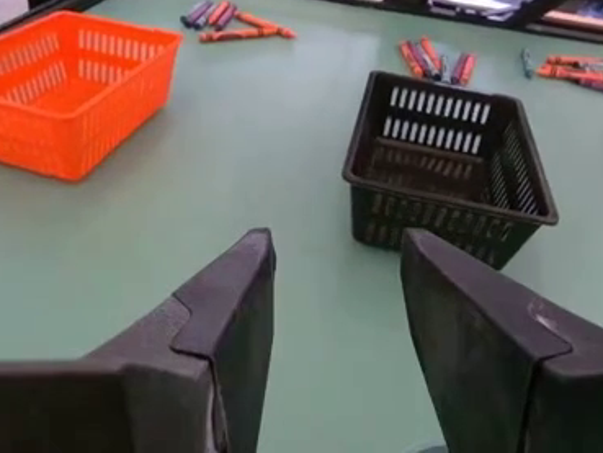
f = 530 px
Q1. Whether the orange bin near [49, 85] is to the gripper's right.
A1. nope

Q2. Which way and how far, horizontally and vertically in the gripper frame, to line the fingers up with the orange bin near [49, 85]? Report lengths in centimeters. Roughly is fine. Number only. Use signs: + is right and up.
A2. (-22, -4)

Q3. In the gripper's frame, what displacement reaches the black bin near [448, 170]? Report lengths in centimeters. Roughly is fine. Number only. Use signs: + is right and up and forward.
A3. (12, -10, 30)

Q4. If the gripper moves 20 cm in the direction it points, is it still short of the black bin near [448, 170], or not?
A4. yep

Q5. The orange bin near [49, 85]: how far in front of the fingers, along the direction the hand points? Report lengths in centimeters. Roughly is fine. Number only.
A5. 35

